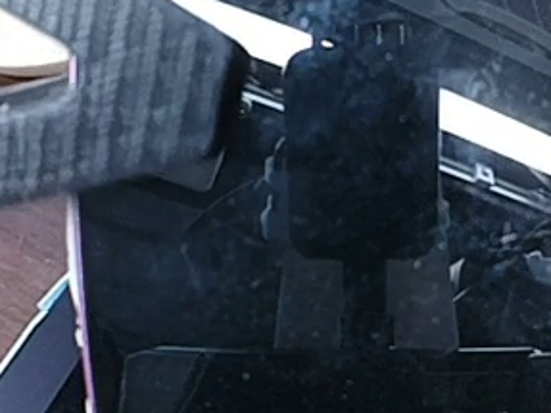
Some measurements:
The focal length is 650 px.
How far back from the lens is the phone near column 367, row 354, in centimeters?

8.4 centimeters

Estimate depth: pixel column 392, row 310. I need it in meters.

0.083 meters

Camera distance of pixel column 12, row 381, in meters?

0.271 meters

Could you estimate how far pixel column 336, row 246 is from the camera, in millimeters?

83 millimeters

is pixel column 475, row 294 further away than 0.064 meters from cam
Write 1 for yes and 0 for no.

1

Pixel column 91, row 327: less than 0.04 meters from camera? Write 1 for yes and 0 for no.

0

